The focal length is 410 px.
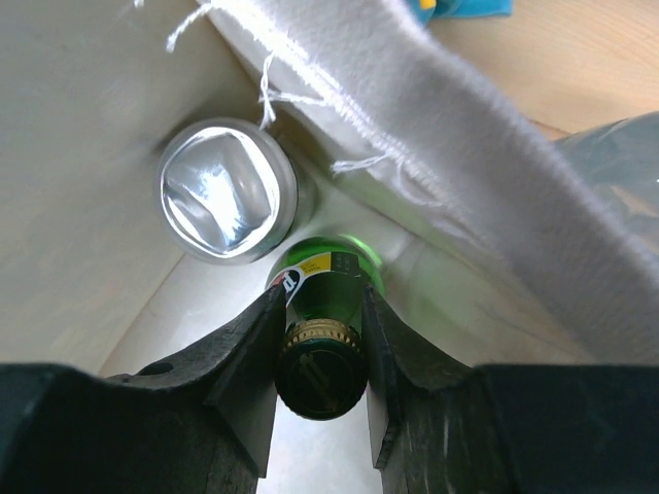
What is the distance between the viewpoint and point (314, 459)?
281mm

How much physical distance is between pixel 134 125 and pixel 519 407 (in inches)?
5.42

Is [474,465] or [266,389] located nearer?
[474,465]

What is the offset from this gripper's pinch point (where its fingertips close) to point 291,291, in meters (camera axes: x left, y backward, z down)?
(0.012, -0.002, -0.001)

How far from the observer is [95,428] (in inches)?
1.67

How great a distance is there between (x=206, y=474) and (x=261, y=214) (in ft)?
0.311

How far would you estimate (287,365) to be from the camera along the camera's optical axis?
0.115 meters

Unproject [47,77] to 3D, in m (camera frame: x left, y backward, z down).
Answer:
(0.063, -0.087, -0.036)

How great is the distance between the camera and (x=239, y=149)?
14.8 cm

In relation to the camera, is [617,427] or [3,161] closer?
[617,427]

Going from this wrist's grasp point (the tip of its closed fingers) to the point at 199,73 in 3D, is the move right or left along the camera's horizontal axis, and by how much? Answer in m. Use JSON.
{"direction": "left", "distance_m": 0.041}

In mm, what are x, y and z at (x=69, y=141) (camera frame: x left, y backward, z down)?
(75, -111, -29)

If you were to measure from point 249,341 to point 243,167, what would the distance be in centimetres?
7.4

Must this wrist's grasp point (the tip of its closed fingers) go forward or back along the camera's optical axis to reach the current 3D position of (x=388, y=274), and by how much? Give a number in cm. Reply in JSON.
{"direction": "forward", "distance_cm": 14.3}

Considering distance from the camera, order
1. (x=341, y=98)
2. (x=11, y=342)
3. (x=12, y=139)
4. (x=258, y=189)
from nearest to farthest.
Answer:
(x=341, y=98) → (x=12, y=139) → (x=258, y=189) → (x=11, y=342)

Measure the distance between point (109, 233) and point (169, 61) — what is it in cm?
9.6

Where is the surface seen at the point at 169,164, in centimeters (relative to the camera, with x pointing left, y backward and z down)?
(6.2, -14.8, -3.0)

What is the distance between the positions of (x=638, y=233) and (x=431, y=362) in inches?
4.55

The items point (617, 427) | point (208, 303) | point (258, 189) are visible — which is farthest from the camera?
point (208, 303)

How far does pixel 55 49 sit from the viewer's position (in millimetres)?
82

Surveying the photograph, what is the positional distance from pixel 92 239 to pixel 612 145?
213mm

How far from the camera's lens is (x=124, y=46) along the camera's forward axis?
0.318 feet

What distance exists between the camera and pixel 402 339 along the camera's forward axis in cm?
9.4

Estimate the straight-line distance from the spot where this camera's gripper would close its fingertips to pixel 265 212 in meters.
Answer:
0.037

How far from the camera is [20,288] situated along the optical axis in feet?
0.497

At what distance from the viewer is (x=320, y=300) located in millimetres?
147

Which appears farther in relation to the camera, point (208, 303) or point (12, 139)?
point (208, 303)
